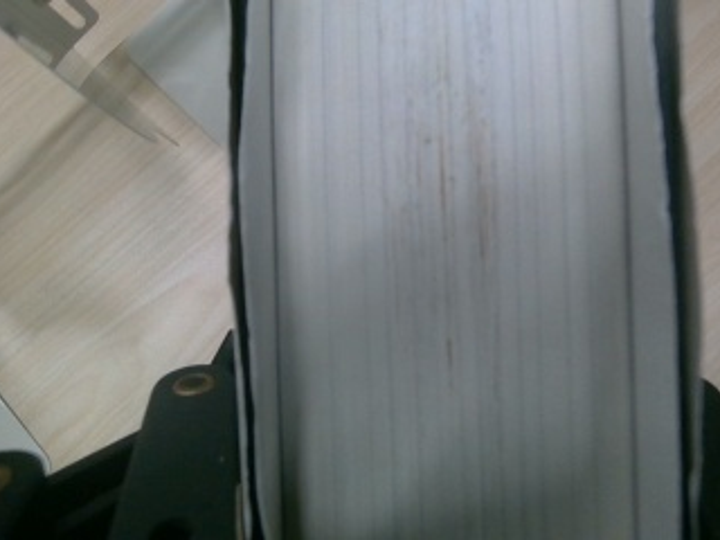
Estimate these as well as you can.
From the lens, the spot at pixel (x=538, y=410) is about 58 mm away.
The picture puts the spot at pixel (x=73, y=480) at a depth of 68 mm.
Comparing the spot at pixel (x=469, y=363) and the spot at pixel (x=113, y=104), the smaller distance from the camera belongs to the spot at pixel (x=469, y=363).
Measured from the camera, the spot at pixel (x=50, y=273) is 271 mm away.
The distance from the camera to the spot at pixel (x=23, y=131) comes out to 273 mm.
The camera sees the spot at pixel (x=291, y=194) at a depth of 60 mm.
